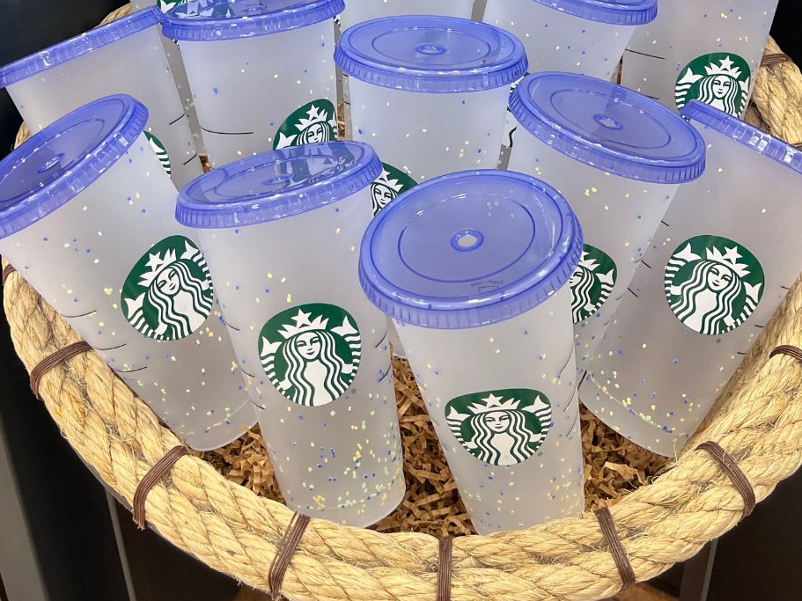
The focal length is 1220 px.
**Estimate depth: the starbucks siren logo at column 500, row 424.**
It's roughly 54.6 centimetres from the lens.

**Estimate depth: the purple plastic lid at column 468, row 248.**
It's roughly 53.2 centimetres from the lens.

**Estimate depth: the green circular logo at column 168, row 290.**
It's roughly 60.7 centimetres from the lens.

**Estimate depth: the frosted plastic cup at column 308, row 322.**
It's roughly 56.2 centimetres from the lens.

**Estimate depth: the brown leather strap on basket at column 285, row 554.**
It's roughly 52.9 centimetres from the lens.

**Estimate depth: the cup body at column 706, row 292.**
It's roughly 62.6 centimetres from the lens.

